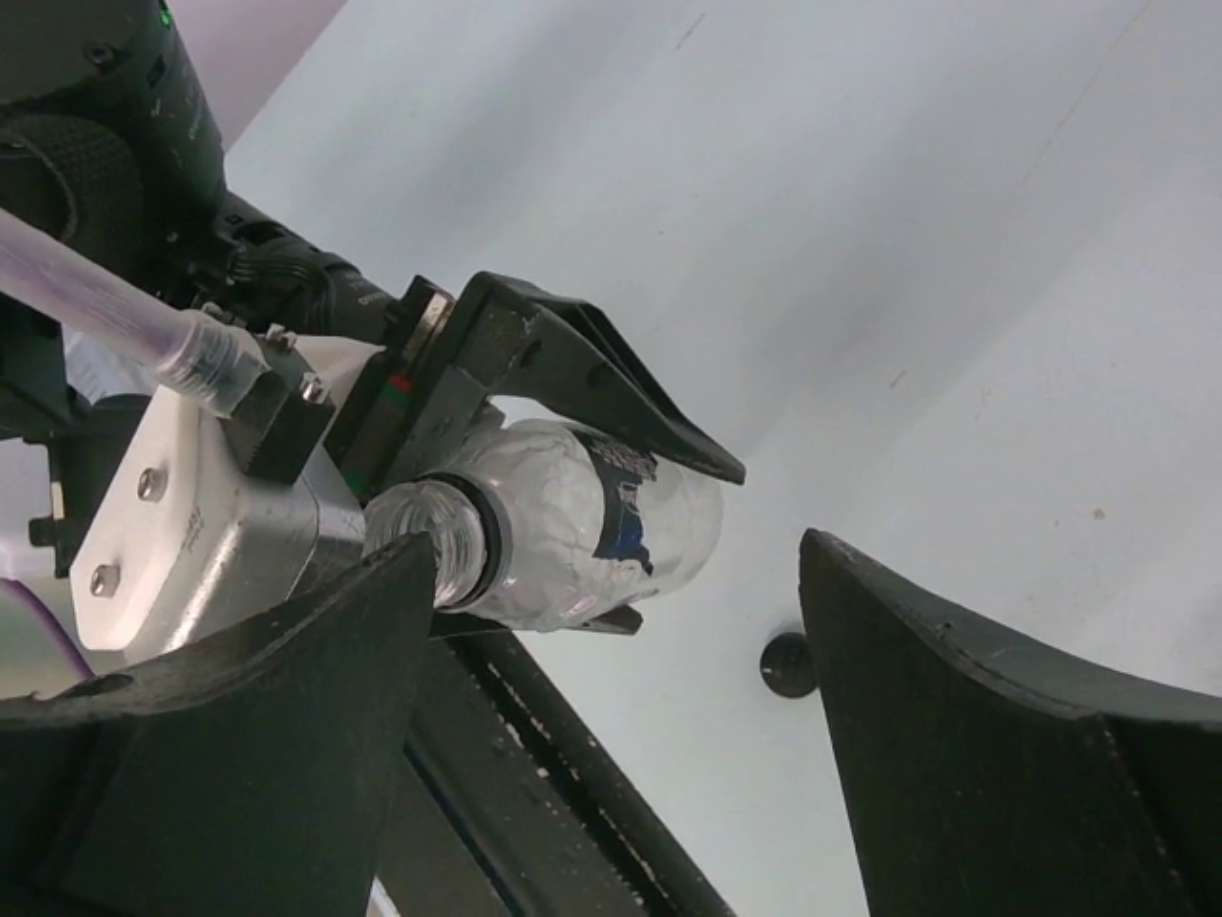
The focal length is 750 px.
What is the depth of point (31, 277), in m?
0.10
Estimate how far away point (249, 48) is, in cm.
55.9
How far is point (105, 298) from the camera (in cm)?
10.6
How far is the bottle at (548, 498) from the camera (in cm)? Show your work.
Actual size ≈ 5.4 cm
Edges: (518, 628), (566, 425)
Size in the image = √((566 − 518)² + (628 − 425)²) = 209 px
Depth = focal length × actual size / size in the image = 750 × 5.4 / 209 = 19.4 cm
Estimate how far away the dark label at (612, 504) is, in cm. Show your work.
Actual size ≈ 3.4 cm
Edges: (611, 559), (615, 442)
Size in the image = √((615 − 611)² + (559 − 442)²) = 117 px
Depth = focal length × actual size / size in the image = 750 × 3.4 / 117 = 21.8 cm
